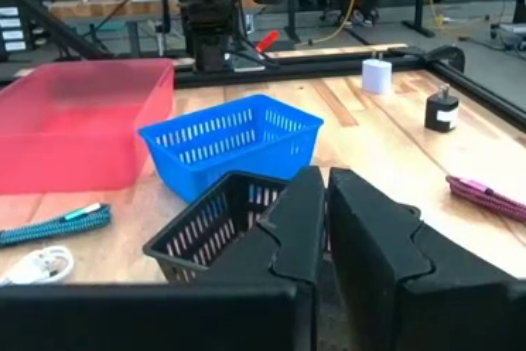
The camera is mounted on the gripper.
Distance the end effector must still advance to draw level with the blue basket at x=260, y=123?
Something like 39.9 cm.
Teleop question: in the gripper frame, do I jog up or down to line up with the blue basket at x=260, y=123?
The gripper should go down.
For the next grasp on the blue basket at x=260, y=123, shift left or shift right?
Confirmed: left.
